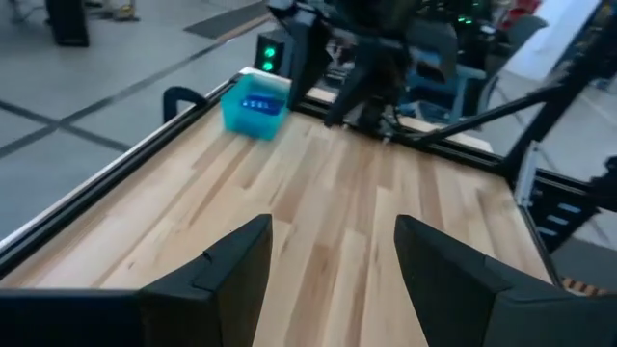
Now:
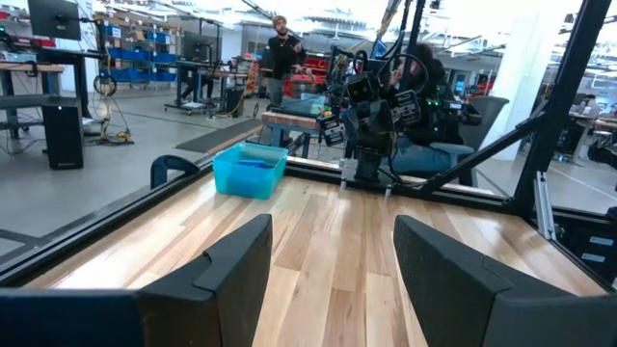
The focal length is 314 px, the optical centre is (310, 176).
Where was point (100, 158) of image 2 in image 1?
[106, 36]
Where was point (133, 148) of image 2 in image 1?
[139, 27]
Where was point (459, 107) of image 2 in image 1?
[491, 32]
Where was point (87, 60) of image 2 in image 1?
out of view
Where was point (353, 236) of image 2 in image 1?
[343, 189]
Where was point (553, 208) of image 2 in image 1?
[538, 173]
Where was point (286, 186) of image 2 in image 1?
[291, 125]
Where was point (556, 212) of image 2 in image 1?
[539, 177]
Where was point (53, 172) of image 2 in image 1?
[60, 48]
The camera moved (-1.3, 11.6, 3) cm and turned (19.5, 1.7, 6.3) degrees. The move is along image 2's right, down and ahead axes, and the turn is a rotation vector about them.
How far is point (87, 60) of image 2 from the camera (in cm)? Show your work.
Match in image 1: out of view, so can't triangulate
Estimated depth: about 389.5 cm
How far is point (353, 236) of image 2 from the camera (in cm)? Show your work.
Match in image 1: (343, 189)
Lens distortion: small
Without the rotation = (343, 189) rotated by (-19.5, -1.7, -6.3) degrees = (343, 298)
Parallax in y = 298 - 236 = 62 px
Pixels from centre = 298 - 176 = 122 px
Depth = (focal length * move down - pixels from centre * move ahead) / parallax = (314 * 11.6 - 122 * 3) / 62 = (3642.4 - 366) / 62 = 3276.4 / 62 = 52.8 cm
